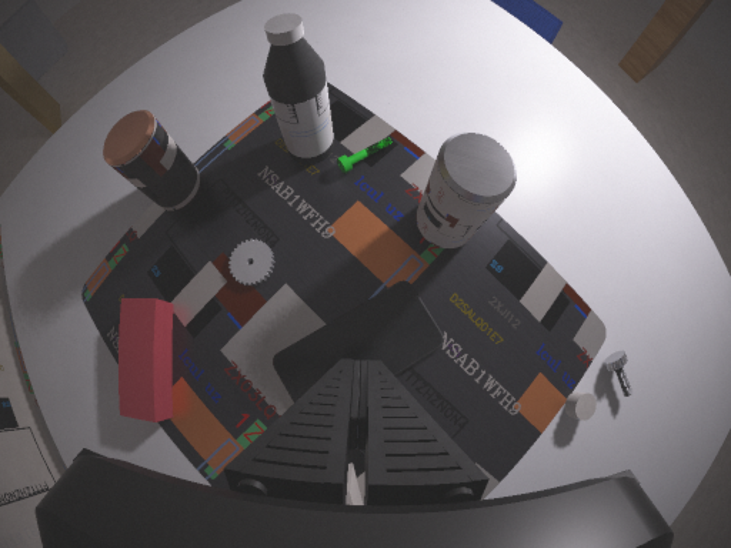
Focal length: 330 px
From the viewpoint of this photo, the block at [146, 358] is 28.2 cm away.
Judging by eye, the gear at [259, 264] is 33.4 cm from the camera.
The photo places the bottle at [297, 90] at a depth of 25.1 cm.
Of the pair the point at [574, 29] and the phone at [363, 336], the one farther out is the point at [574, 29].
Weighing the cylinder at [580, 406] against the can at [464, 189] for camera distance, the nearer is the can.
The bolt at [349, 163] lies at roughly 35.2 cm from the camera.
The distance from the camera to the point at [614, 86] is 137.4 cm.
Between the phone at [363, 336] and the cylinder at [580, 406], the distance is 24.8 cm.
